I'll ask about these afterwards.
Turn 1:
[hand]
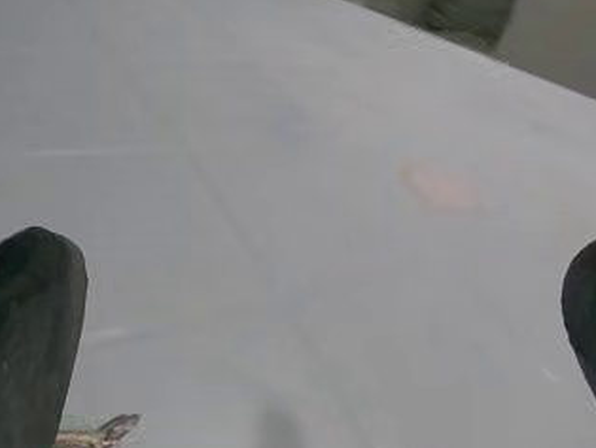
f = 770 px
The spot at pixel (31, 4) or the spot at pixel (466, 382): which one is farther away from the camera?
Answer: the spot at pixel (31, 4)
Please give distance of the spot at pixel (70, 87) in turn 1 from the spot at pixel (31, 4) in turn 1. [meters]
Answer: approximately 0.120 m
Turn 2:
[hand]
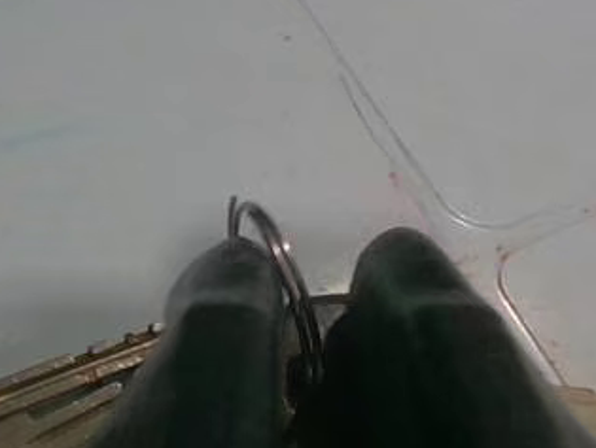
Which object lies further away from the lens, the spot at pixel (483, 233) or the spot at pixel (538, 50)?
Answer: the spot at pixel (538, 50)
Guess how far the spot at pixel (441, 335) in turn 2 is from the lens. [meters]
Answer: approximately 0.075 m
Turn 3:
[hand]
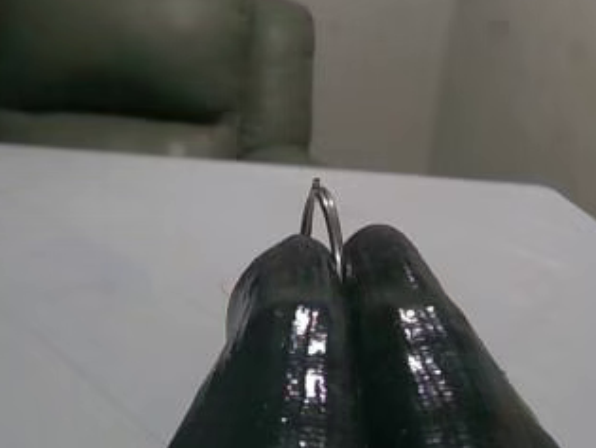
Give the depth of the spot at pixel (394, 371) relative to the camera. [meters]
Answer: approximately 0.070 m
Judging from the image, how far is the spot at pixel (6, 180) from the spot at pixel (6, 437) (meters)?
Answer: approximately 0.523 m
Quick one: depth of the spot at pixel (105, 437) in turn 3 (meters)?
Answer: approximately 0.347 m
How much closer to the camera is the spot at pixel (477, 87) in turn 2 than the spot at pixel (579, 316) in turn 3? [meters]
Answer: 0.374 m
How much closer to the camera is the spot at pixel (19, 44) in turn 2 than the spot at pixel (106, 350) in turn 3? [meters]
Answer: 0.258 m
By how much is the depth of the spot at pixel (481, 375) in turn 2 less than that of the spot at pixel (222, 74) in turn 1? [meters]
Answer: 0.437 m
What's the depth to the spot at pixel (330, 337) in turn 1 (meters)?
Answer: approximately 0.301 m
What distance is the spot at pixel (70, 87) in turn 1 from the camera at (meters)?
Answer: approximately 0.409 m
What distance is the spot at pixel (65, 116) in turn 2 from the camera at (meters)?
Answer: approximately 0.155 m
